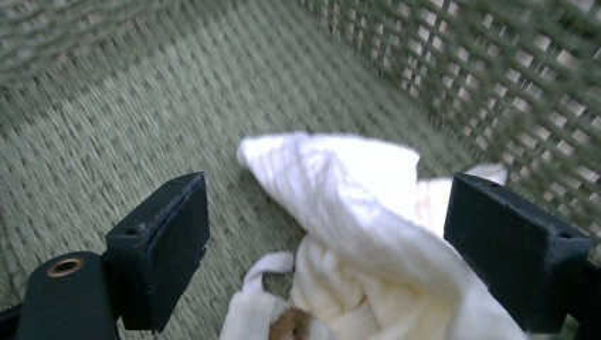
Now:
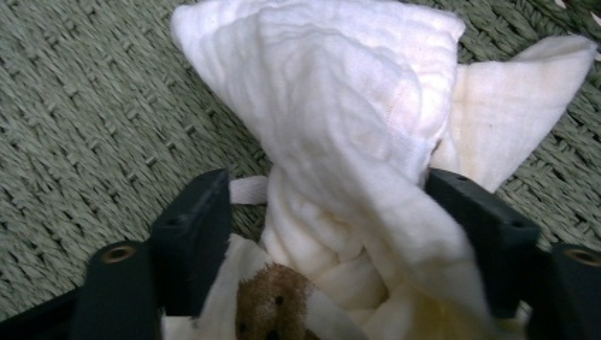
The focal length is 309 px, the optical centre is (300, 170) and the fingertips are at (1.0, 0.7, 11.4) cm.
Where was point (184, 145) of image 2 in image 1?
[235, 229]
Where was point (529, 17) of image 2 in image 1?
[468, 152]
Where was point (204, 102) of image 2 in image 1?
[252, 199]
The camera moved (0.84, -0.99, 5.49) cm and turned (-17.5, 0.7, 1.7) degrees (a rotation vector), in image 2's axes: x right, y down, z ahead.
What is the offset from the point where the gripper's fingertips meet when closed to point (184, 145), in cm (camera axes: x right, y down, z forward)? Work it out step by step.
Match in image 1: (235, 229)
Lens distortion: small
Without the rotation = (235, 229) rotated by (17.5, -0.7, -1.7) degrees = (232, 136)
Parallax in x = 232 − 184 = 48 px
Pixels from centre = 232 − 300 = -68 px
Depth = (focal length × move right − pixels from centre × move ahead) / parallax = (309 × 0.84 − (-68) × 5.49) / 48 = (259.56 − (-373.32)) / 48 = 632.88 / 48 = 13.2 cm
Right of the camera = (x − centre x) × depth / focal length = (184 − 300) × 13.2 / 309 = -5.0 cm
Down from the camera = (y − centre y) × depth / focal length = (145 − 170) × 13.2 / 309 = -1.1 cm
Offset = (right, down, depth) − fingertips = (-5.0, -1.1, 13.2) − (1.0, 0.7, 11.4) = (-6.0, -1.8, 1.8) cm
Between the fingers? no
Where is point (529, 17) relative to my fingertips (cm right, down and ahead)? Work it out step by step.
Match in image 1: (468, 152)
Lens distortion: small
Without the rotation = (468, 152) rotated by (17.5, -0.7, -1.7) degrees = (473, 47)
Parallax in x = 473 − 529 = -56 px
Pixels from centre = 473 − 300 = 173 px
Depth = (focal length × move right − pixels from centre × move ahead) / parallax = (309 × 0.84 − 173 × 5.49) / (-56) = (259.56 − 949.77) / (-56) = -690.21 / (-56) = 12.3 cm
Right of the camera = (x − centre x) × depth / focal length = (529 − 300) × 12.3 / 309 = 9.1 cm
Down from the camera = (y − centre y) × depth / focal length = (17 − 170) × 12.3 / 309 = -6.1 cm
Offset = (right, down, depth) − fingertips = (9.1, -6.1, 12.3) − (1.0, 0.7, 11.4) = (8.1, -6.8, 0.9) cm
Between the fingers? no
